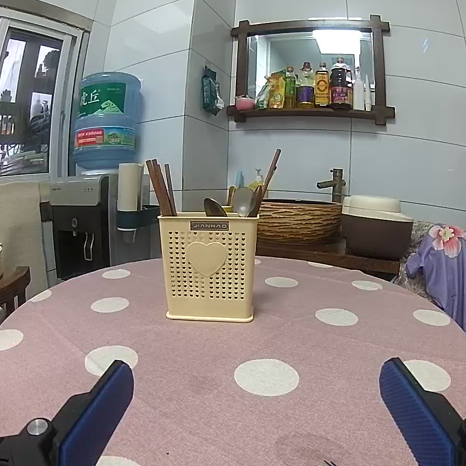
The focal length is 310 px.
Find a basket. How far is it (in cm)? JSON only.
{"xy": [207, 254], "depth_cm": 42.4}
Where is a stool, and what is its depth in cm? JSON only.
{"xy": [10, 287], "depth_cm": 51.9}
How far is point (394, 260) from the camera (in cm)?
88.2
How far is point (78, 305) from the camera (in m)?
0.478
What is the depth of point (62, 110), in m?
0.997
